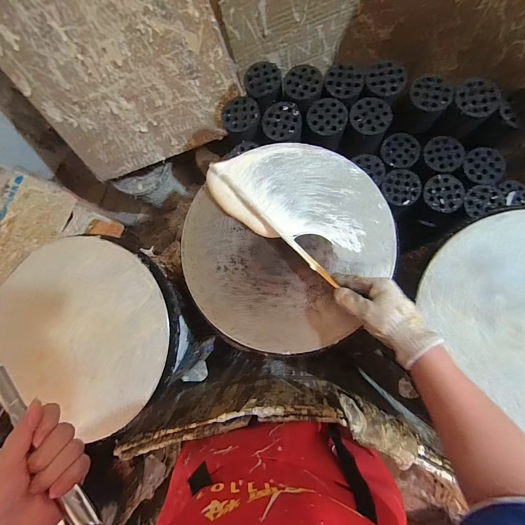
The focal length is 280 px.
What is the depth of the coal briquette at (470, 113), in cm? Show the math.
Edges: (434, 136), (493, 83)
Actual size ≈ 19.7 cm
Size in the image = √((493 - 434)² + (136 - 83)²) = 79 px
Distance = focal length × actual size / size in the image = 280 × 19.7 / 79 = 69.8 cm
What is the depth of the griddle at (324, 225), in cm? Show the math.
Edges: (180, 248), (398, 248)
Actual size ≈ 39.3 cm
Size in the image = 398 - 180 = 218 px
Distance = focal length × actual size / size in the image = 280 × 39.3 / 218 = 50.5 cm
